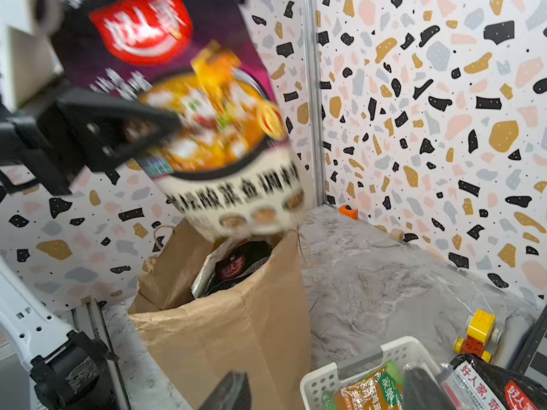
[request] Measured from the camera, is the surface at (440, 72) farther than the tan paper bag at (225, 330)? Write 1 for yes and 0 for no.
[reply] 1
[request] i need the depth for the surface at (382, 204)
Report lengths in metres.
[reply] 0.917 metres.
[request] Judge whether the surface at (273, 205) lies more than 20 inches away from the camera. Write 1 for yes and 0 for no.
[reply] 0
